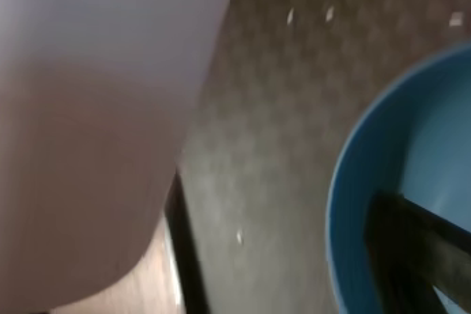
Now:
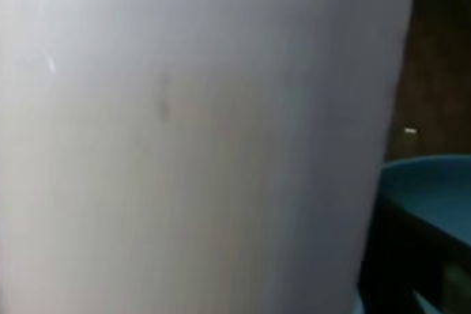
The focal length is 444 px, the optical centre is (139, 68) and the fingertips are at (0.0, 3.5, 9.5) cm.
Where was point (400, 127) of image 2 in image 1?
[444, 18]
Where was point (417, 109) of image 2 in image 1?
out of view
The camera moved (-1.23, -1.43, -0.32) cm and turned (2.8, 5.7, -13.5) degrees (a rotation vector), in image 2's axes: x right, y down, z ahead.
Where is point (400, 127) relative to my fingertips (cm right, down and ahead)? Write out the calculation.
In image 1: (444, 18)
Lens distortion: small
With the camera's turn undone = (444, 18) rotated by (-2.8, -5.7, 13.5) degrees = (384, 105)
Disparity in y = 105 - 127 = -22 px
Pixels from centre = 105 - 68 = 37 px
Depth = (focal length × move down - pixels from centre × move ahead) / disparity = (444 × (-1.43) - 37 × (-0.32)) / (-22) = (-634.92 - (-11.84)) / (-22) = -623.08 / (-22) = 28.3 cm
Right of the camera ≈ 16.9 cm
Down from the camera ≈ 3.8 cm
From the fingertips = (right, down, depth) - fingertips = (16.9, 3.8, 28.3) - (0.0, 3.5, 9.5) = (16.9, 0.3, 18.8) cm
Is that point where the fingertips would close? no
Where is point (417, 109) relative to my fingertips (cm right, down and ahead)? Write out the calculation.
In image 1: out of view, so can't triangulate
Depth by eye ≈ 29.1 cm
Right of the camera ≈ 18.5 cm
Down from the camera ≈ 2.7 cm
From the fingertips = (right, down, depth) - fingertips = (18.5, 2.7, 29.1) - (0.0, 3.5, 9.5) = (18.5, -0.8, 19.6) cm
Is that point where the fingertips would close? no
